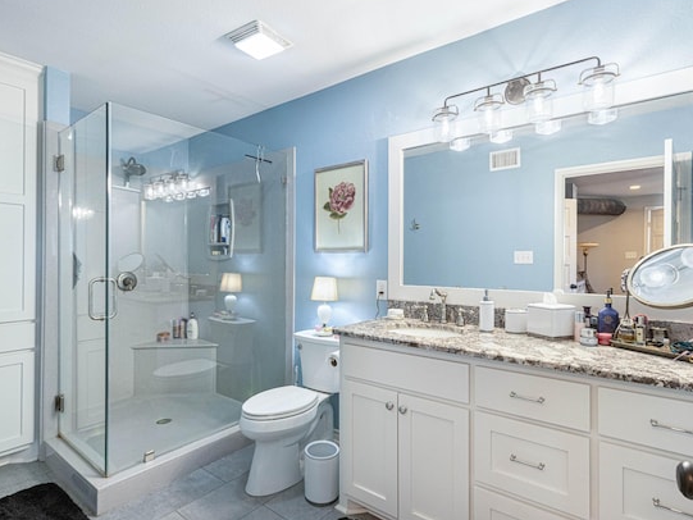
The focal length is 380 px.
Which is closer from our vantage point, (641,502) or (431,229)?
(641,502)

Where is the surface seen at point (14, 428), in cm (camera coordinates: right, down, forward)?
(-199, 101, 223)

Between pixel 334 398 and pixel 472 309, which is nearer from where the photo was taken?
pixel 472 309

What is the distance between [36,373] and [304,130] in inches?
93.4

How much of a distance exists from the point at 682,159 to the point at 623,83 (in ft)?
1.32

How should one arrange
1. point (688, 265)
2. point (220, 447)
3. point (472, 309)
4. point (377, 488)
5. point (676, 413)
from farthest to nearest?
1. point (220, 447)
2. point (472, 309)
3. point (377, 488)
4. point (688, 265)
5. point (676, 413)

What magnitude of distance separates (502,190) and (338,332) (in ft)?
3.62

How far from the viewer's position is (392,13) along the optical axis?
189 cm

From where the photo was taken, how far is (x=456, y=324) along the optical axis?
79.4 inches

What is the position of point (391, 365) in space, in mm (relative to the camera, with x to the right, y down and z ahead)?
(194, 459, 1635)

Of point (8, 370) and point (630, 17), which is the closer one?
point (630, 17)

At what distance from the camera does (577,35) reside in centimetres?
174

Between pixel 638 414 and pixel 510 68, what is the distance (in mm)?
1637

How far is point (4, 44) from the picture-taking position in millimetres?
2122

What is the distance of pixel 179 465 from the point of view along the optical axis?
2.12 m

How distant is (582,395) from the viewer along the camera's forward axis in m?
1.21

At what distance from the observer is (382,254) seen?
7.75 ft

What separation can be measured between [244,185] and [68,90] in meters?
1.25

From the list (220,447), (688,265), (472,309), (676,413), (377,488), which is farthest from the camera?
(220,447)

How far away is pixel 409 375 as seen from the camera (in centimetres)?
158

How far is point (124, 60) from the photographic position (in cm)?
233

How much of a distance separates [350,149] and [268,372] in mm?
1754

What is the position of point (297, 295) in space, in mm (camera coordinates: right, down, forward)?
(-364, 262, 2798)
